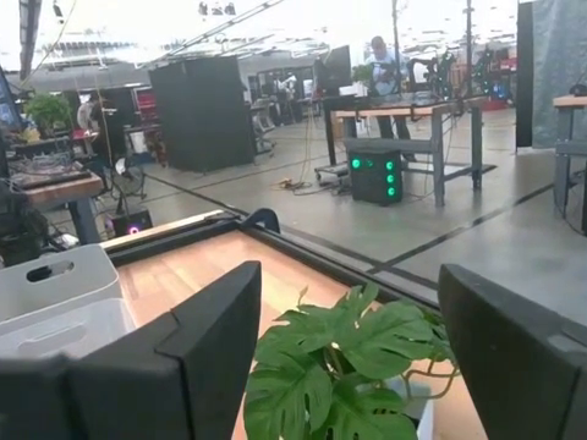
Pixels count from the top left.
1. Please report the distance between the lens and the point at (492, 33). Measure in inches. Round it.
163 inches
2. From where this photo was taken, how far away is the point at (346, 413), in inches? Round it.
7 inches
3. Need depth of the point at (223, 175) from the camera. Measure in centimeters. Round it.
481 centimeters
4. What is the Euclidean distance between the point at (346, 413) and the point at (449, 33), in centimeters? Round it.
463 centimeters
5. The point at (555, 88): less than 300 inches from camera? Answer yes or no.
Yes
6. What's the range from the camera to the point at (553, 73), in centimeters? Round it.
380 centimeters
